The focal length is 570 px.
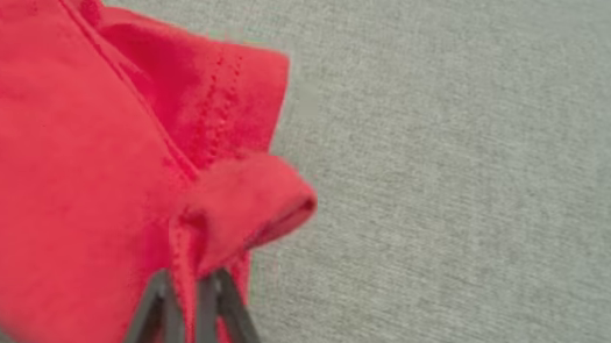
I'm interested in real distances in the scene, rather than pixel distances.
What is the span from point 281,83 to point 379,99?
6.9 cm

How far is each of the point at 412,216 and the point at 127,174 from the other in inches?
3.71

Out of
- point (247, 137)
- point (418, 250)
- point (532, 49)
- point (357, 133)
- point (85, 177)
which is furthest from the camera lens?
point (532, 49)

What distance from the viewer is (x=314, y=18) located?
240mm

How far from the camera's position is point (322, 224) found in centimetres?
17.1

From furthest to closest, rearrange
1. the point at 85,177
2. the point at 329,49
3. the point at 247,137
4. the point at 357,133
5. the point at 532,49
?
1. the point at 532,49
2. the point at 329,49
3. the point at 357,133
4. the point at 247,137
5. the point at 85,177

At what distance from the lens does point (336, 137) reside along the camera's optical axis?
19.6 cm

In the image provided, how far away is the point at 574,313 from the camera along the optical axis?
17.8 cm

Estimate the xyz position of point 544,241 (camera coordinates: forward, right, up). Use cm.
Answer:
(19.2, 7.0, -2.2)

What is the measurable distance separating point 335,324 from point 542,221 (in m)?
0.082

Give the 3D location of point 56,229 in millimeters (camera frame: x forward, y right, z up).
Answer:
(111, -51, -12)

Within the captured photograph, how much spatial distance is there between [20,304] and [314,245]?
0.085 meters

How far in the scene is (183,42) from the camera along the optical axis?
0.148m

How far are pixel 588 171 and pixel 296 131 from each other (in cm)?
10.2

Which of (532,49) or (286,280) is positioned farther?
(532,49)

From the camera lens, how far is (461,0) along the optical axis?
0.282 metres

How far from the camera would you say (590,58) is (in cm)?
27.7

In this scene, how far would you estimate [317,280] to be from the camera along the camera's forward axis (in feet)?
0.519

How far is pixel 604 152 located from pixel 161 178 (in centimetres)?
17.2

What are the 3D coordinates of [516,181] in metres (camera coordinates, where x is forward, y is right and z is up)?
(0.206, 0.066, -0.004)

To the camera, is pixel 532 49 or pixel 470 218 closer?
pixel 470 218

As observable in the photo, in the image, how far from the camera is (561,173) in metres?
0.216

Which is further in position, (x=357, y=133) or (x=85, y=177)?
(x=357, y=133)
